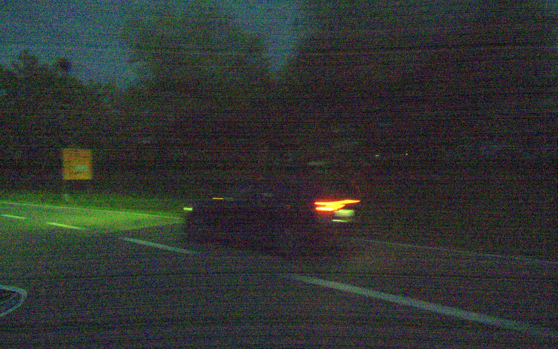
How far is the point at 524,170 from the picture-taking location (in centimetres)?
1182

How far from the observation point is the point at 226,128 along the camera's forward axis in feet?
60.6

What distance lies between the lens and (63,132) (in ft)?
115

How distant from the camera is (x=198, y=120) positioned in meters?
17.5

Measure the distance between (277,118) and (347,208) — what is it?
10649 mm

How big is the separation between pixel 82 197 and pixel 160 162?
312 inches

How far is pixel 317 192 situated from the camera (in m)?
5.73

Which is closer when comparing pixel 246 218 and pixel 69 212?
pixel 246 218

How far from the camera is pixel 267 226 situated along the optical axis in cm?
611

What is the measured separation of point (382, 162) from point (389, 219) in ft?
8.83

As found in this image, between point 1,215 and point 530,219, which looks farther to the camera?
point 1,215

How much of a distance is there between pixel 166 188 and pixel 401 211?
630 inches

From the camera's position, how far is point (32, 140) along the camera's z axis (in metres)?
33.5

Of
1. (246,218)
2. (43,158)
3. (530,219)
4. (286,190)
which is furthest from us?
(43,158)

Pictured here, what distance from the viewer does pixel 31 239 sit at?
26.1 feet

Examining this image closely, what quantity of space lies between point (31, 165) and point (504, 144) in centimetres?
4583

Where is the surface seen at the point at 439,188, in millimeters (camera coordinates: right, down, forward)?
(6765, 348, 12059)

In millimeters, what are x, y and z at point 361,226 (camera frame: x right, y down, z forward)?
(1603, 881, 5534)

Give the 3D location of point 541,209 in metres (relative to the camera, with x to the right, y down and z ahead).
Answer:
(8.06, 0.89, 8.76)

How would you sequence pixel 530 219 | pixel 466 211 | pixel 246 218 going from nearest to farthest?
pixel 246 218
pixel 530 219
pixel 466 211

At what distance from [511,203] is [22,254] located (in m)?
13.8

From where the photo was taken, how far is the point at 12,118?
3259 cm

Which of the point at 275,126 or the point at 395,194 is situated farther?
the point at 275,126
